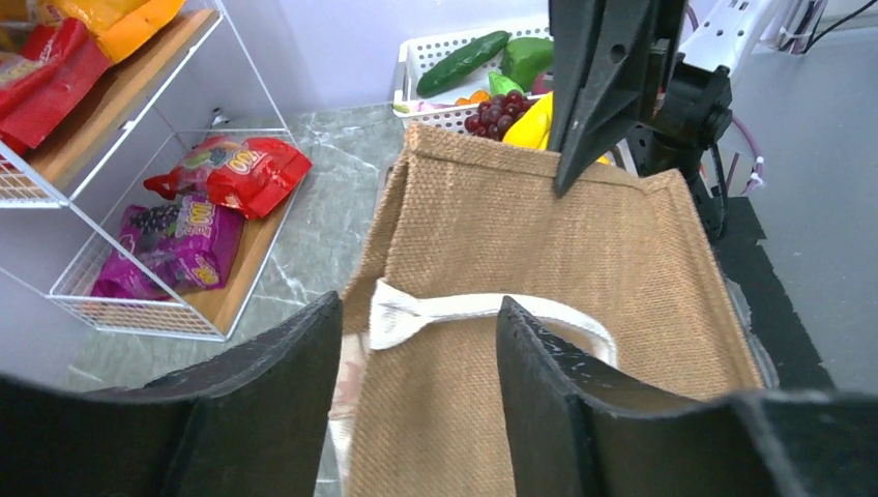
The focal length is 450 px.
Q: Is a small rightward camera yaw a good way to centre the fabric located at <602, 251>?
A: Yes
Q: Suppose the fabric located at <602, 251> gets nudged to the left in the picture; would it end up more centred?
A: Yes
